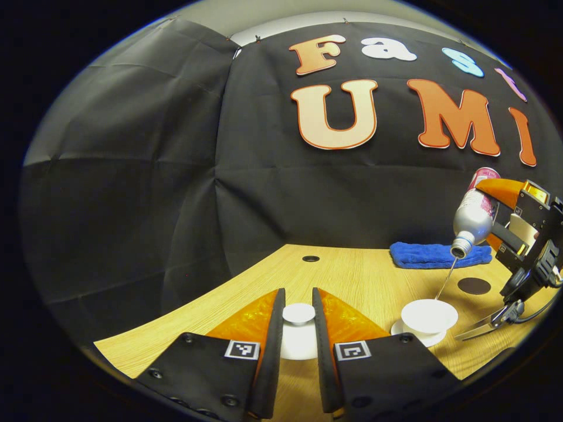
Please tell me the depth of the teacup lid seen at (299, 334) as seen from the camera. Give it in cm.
I'd say 8.4 cm.
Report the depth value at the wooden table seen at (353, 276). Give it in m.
Estimated at 0.437 m.
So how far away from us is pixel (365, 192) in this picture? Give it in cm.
Its depth is about 59.3 cm.
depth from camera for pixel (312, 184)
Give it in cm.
Its depth is about 66.2 cm.
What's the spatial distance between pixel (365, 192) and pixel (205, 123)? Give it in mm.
That's roughly 654 mm.
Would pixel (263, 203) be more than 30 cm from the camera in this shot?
yep
